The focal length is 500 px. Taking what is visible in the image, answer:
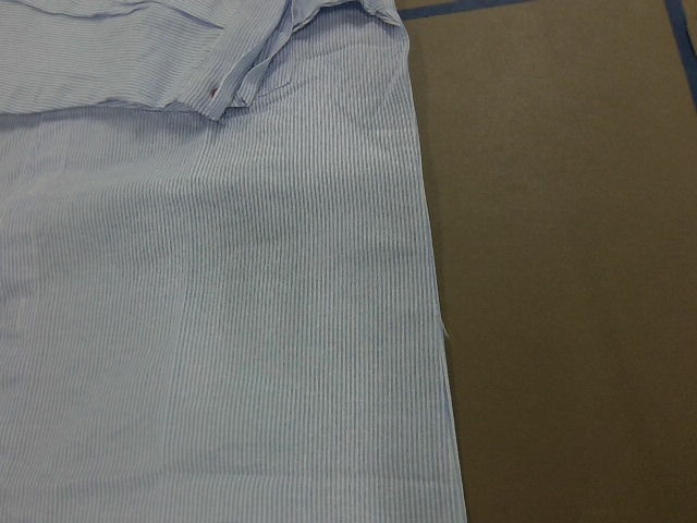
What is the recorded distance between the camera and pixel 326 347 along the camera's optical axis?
284 mm

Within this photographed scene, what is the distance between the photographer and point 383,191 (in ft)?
1.00

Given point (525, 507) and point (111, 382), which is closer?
point (525, 507)

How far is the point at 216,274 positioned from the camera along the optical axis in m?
0.31

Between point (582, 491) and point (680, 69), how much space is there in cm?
25.1

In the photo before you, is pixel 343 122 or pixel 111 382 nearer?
pixel 111 382

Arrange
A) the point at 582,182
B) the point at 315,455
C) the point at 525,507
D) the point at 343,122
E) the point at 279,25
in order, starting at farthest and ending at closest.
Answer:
the point at 279,25, the point at 343,122, the point at 582,182, the point at 315,455, the point at 525,507

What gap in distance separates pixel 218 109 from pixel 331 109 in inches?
3.03

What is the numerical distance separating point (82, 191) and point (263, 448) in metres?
0.21

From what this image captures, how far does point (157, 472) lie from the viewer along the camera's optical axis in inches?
10.88

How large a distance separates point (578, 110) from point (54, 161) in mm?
359

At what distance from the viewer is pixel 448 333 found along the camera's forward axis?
0.28 metres

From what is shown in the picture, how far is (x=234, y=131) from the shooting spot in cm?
34.1

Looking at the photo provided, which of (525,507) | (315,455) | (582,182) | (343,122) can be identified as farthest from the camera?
(343,122)

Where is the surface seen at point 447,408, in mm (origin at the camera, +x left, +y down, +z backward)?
(-51, 77, -262)

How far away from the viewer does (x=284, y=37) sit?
35.6 cm

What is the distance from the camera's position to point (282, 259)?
30.5 centimetres

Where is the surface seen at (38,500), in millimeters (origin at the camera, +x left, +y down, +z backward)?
(176, 136, -284)

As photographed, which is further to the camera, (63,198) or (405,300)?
(63,198)

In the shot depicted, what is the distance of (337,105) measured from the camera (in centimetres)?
33.5

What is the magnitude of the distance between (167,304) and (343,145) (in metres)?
0.15

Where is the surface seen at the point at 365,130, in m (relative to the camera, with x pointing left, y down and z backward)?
(-0.010, -0.084, -0.327)

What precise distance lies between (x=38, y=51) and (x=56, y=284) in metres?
0.20
